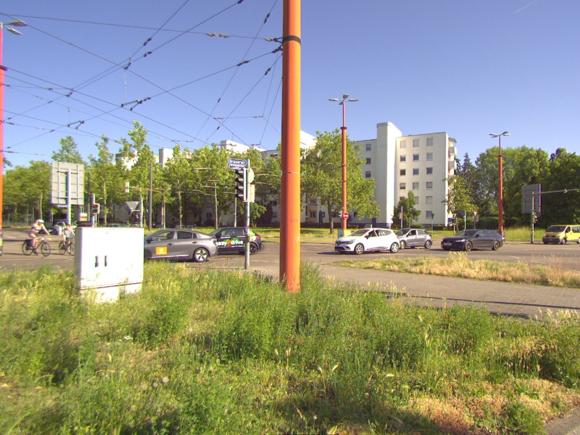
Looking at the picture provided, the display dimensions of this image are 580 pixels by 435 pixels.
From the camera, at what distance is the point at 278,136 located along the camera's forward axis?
7.68 m

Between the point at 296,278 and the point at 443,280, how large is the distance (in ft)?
14.6

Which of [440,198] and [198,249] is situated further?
[440,198]

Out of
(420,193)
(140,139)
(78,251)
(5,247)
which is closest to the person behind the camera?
(78,251)

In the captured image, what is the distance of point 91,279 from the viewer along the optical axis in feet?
22.4

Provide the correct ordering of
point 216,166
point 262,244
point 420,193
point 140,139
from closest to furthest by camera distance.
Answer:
point 262,244 → point 140,139 → point 216,166 → point 420,193

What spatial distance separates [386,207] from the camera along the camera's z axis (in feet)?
228

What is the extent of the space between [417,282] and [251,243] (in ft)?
41.9

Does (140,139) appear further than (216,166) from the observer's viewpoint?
No

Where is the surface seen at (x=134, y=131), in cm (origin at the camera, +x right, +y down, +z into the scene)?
(-1951, -1046, 4632)

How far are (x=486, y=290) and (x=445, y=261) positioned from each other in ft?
15.5

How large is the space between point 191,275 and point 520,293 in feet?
24.0

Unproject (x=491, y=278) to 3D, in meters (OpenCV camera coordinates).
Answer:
(5.71, 1.67, 9.77)

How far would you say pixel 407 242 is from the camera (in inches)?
1002

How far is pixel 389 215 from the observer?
59.2m

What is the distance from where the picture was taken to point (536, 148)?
7268 centimetres

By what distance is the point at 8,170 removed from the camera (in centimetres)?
7216

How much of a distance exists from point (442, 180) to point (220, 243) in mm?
61487

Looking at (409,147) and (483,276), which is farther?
(409,147)

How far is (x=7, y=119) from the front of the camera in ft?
69.8

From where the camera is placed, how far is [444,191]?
69.3m

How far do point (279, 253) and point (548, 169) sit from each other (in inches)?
2743

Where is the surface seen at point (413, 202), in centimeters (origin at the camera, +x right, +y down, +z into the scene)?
(2486, -284, 7067)
